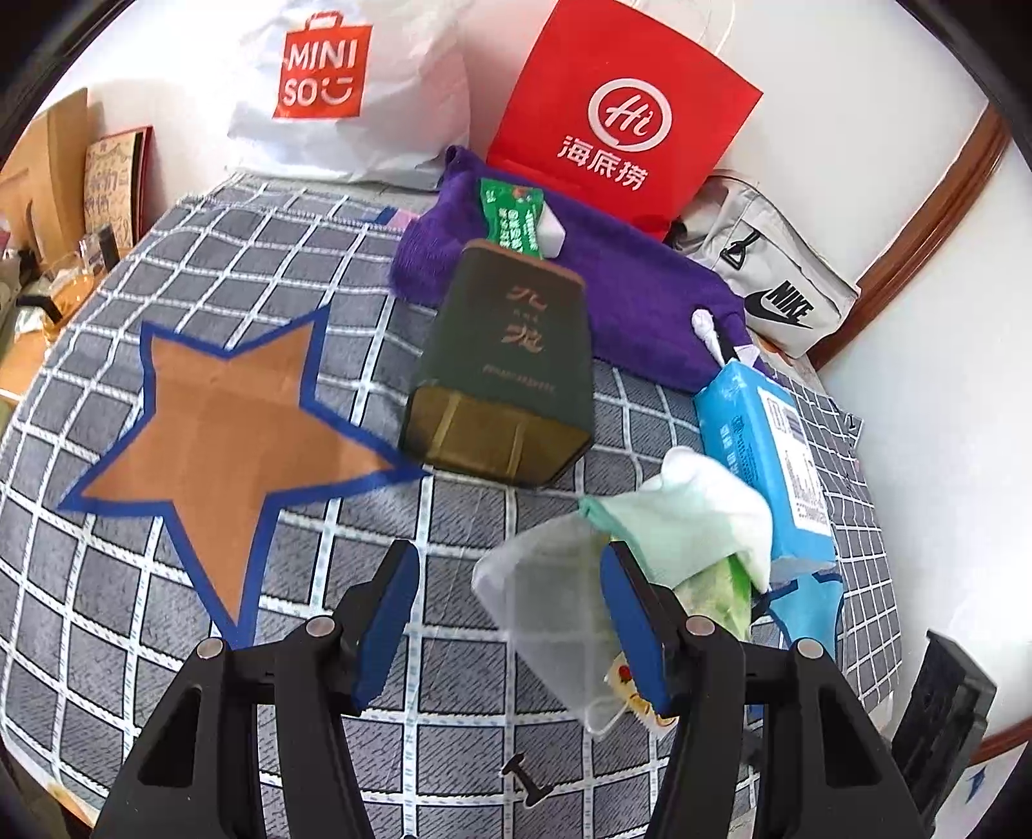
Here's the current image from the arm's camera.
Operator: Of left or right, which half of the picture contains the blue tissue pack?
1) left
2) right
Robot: 2) right
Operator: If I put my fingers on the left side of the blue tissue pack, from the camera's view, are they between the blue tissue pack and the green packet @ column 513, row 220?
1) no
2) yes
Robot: 2) yes
